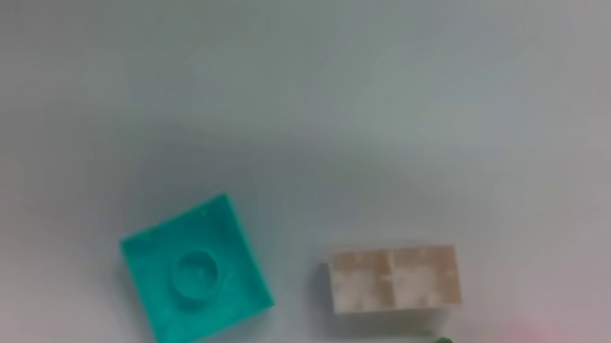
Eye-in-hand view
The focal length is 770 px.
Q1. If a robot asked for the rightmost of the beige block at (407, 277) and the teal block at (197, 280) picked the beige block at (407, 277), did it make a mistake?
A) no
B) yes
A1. A)

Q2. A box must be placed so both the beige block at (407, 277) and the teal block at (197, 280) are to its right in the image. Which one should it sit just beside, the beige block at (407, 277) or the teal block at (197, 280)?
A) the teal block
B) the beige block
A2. A)

